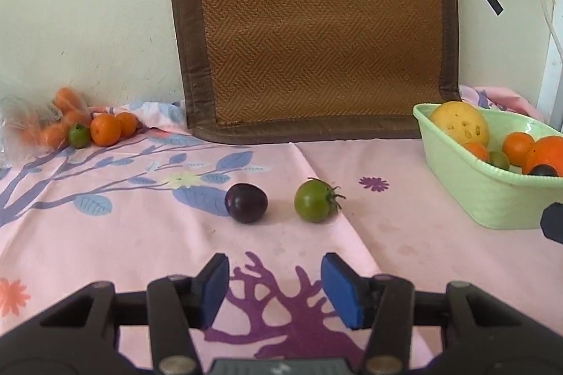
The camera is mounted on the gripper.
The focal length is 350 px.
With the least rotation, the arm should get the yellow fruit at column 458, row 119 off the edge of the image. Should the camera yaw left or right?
left
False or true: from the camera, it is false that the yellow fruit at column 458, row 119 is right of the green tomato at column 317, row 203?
false
